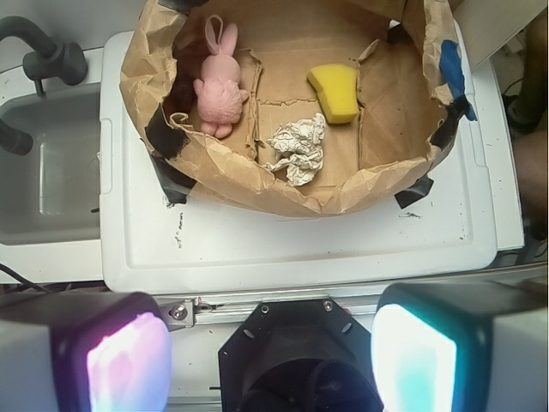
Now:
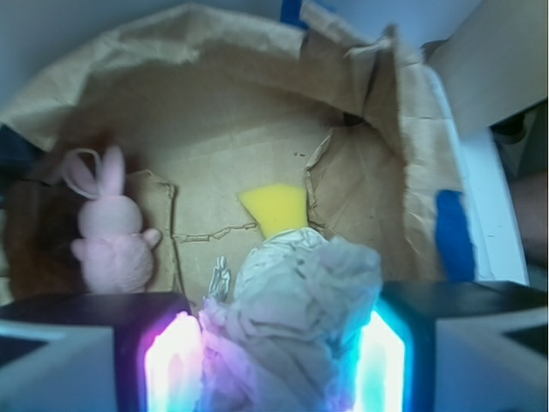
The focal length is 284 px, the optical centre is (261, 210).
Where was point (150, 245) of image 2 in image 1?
[242, 99]
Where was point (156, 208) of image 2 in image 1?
[248, 78]
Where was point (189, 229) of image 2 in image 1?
[268, 96]
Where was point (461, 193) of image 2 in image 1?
[455, 43]
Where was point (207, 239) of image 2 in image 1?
[280, 104]
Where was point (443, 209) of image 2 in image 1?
[446, 51]
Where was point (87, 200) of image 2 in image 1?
[210, 54]
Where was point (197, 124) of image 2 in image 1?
[284, 26]
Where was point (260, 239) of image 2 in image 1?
[317, 109]
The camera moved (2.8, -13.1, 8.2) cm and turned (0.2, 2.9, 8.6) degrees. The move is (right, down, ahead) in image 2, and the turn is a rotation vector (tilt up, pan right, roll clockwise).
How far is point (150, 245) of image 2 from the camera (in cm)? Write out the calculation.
Same point in image 1: (242, 99)
Lens distortion: small
Without the rotation = (242, 99) rotated by (-0.2, -2.9, -8.6) degrees = (211, 105)
Disparity in y = 105 - 245 = -140 px
Pixels from centre = 105 - 210 = -105 px
Depth = (focal length * move down - pixels from centre * move ahead) / disparity = (284 * (-13.1) - (-105) * 8.2) / (-140) = (-3720.4 - (-861)) / (-140) = -2859.4 / (-140) = 20.4 cm
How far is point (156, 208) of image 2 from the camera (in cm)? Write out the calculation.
Same point in image 1: (248, 78)
Lens distortion: small
Without the rotation = (248, 78) rotated by (-0.2, -2.9, -8.6) degrees = (214, 83)
Disparity in y = 83 - 208 = -125 px
Pixels from centre = 83 - 210 = -127 px
Depth = (focal length * move down - pixels from centre * move ahead) / disparity = (284 * (-13.1) - (-127) * 8.2) / (-125) = (-3720.4 - (-1041.4)) / (-125) = -2679 / (-125) = 21.4 cm
